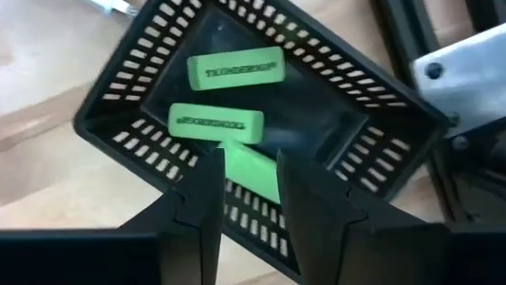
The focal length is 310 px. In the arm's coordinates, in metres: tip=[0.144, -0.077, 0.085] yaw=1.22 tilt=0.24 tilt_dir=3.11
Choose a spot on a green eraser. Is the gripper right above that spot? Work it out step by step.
Green eraser: pixel (249, 169)
Going straight down, the gripper lands at: (255, 124)
Error right in the image ≈ -0.003 m
Error up in the image ≈ -0.029 m
Image right, in the arm's axes = (cos(yaw), sin(yaw)) = (cos(1.22), sin(1.22)) = (0.344, 0.939)
Image up, in the arm's axes = (-sin(yaw), cos(yaw)) = (-0.939, 0.344)
Move = error right × image right + error up × image up = -0.003 × (0.344, 0.939) + (-0.029) × (-0.939, 0.344) = (0.026, -0.013) m
Goal = tip + move = (0.144, -0.077) + (0.026, -0.013) = (0.170, -0.090) m
Distance to move = √(0.026² + (-0.013)²) = 0.029 m
Lined up (within 0.02 m)? 0.029 ≥ 0.02, so no
